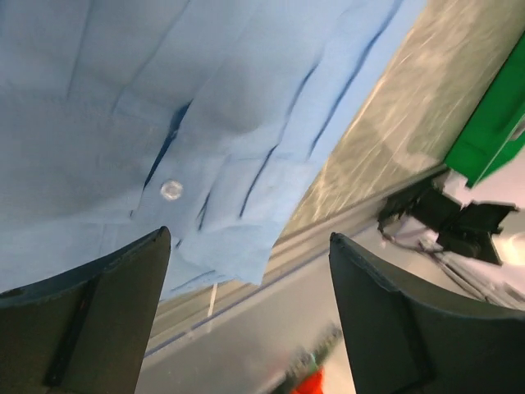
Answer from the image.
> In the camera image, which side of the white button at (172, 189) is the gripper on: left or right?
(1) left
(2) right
(2)
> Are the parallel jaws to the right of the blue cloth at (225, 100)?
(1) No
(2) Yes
(2)
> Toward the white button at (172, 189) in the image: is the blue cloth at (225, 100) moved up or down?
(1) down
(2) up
(1)
